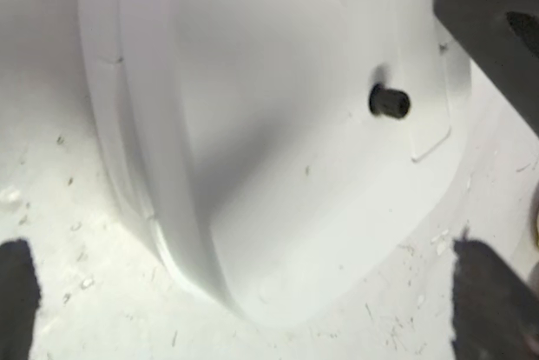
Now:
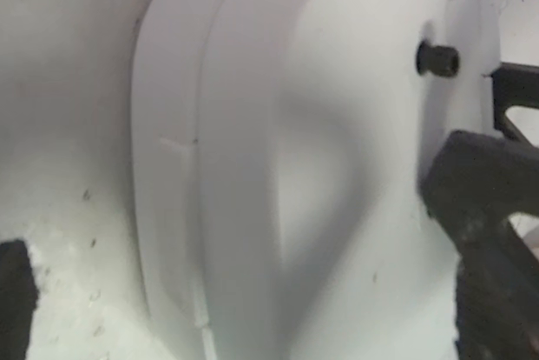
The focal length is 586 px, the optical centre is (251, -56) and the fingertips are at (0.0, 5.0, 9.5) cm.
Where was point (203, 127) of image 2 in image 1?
[124, 47]
